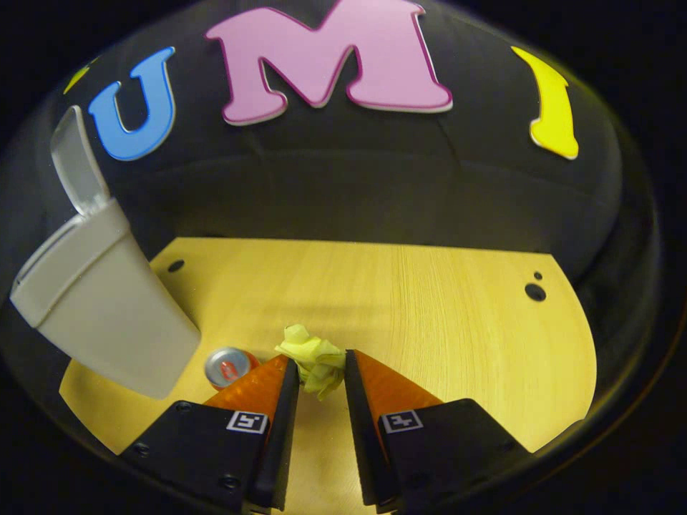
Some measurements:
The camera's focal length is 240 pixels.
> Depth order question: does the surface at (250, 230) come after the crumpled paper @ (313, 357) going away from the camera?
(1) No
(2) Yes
2
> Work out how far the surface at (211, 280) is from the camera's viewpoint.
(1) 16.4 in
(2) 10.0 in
1
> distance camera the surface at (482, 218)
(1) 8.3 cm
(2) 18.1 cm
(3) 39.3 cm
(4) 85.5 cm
3
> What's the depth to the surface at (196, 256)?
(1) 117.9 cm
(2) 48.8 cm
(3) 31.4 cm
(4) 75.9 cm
2
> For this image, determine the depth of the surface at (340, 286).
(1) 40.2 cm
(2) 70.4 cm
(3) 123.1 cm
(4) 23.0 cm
1
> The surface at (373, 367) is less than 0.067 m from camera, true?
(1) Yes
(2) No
2
